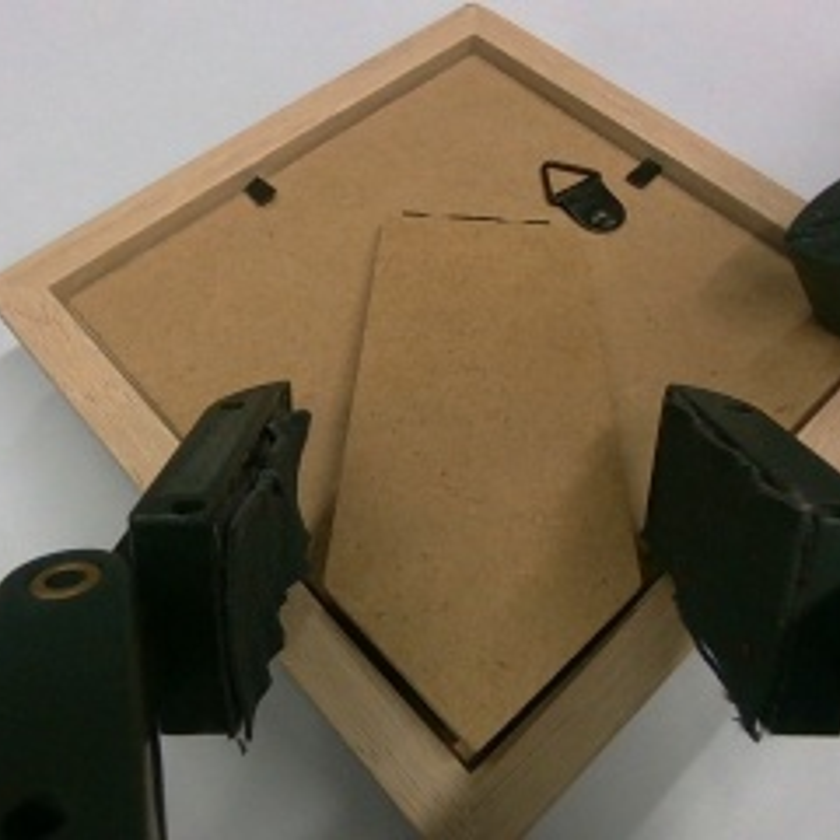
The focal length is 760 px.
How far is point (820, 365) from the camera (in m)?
0.122
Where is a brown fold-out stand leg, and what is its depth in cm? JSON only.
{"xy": [481, 572], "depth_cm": 9.9}
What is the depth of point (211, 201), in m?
0.141
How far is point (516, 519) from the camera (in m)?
0.103
